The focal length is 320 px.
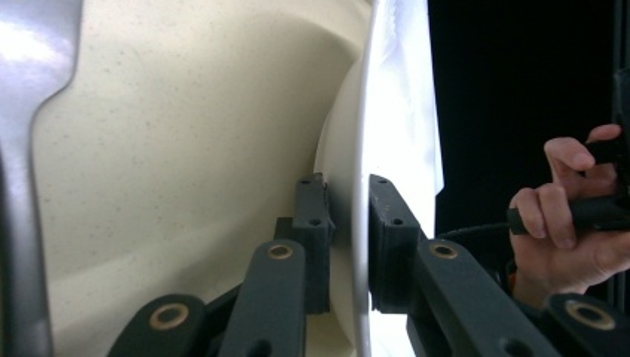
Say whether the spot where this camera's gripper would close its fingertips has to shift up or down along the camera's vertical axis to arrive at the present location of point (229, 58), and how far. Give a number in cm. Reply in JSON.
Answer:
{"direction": "up", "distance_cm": 4.8}

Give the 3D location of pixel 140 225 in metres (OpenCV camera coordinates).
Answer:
(-0.044, 0.012, 0.081)

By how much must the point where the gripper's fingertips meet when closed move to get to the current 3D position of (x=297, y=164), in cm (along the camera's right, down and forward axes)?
(-1.7, -1.4, 3.1)

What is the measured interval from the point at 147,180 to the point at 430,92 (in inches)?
7.09

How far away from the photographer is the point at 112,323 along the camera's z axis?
0.245 ft

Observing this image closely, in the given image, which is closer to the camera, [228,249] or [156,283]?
[156,283]

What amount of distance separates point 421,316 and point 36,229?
0.259 ft

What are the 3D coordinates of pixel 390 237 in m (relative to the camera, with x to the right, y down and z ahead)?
(0.017, 0.013, 0.074)

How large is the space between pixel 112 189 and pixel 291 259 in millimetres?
46

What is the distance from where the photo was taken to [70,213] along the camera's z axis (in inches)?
2.66

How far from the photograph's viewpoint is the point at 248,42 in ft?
0.383

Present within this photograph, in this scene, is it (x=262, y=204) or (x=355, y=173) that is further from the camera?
(x=262, y=204)

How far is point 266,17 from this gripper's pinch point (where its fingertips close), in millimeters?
77

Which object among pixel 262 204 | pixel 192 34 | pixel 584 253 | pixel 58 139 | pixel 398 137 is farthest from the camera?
pixel 584 253

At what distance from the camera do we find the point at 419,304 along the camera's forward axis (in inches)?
2.69

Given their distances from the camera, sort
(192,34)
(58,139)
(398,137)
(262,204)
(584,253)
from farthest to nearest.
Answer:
(584,253) > (398,137) > (262,204) > (192,34) > (58,139)

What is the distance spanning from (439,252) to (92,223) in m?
0.077

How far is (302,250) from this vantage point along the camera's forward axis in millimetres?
70

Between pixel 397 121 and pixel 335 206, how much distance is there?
4.59 inches

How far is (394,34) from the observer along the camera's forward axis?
0.516ft

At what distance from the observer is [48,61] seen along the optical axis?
0.064 meters

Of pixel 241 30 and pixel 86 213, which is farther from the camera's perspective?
pixel 241 30

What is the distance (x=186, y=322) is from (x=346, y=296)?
47mm

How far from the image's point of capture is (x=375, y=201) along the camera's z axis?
0.085 m

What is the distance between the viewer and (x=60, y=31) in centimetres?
6.6

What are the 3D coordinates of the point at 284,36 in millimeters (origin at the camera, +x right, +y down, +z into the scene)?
(-13, -60, 136)

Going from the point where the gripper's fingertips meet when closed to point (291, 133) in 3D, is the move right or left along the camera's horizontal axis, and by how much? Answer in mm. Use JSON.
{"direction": "left", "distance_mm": 20}
